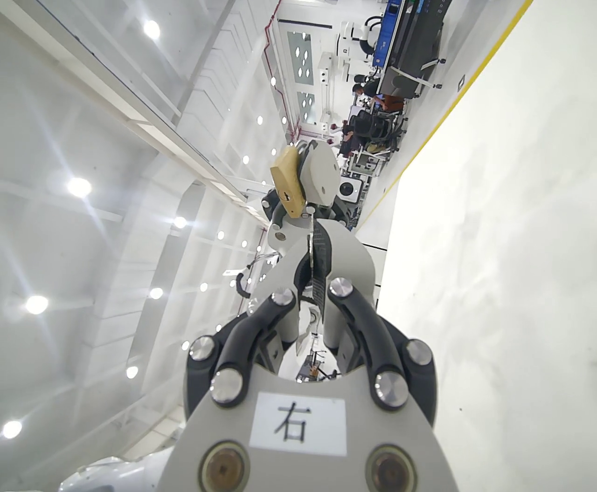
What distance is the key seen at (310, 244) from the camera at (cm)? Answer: 12.0 cm
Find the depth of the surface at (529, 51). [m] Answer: 0.208 m
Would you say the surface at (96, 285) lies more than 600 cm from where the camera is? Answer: no
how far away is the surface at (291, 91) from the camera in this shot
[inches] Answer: 236.6 in
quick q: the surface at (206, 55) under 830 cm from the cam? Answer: yes
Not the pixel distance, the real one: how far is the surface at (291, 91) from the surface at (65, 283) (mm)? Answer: 6335 mm
